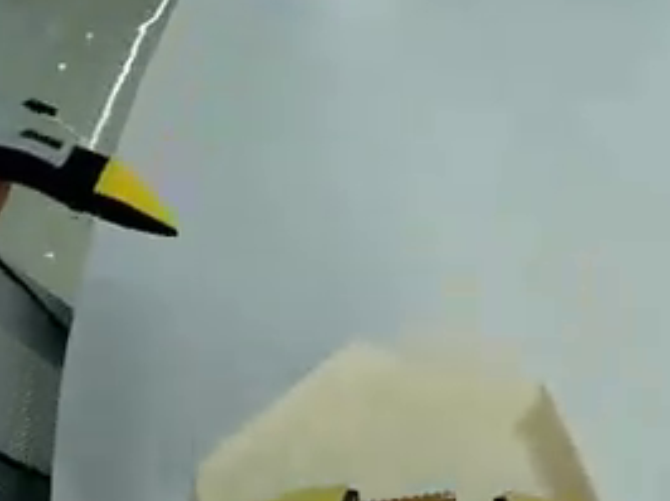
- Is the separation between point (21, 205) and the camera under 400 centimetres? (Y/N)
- Y.
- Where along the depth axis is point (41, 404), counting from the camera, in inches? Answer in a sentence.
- Point (41, 404) is at a depth of 13.4 inches.
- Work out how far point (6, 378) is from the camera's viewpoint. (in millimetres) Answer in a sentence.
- Measured from the camera, point (6, 378) is 321 millimetres away.
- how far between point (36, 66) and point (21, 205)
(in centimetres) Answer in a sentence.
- The estimated distance from point (21, 205) to point (36, 66) is 122.6 centimetres.
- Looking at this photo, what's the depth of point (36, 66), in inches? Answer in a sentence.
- From the viewpoint of this photo, point (36, 66) is 101.6 inches away.
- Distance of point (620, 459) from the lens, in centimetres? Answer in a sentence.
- Point (620, 459) lies at roughly 26.7 centimetres from the camera.
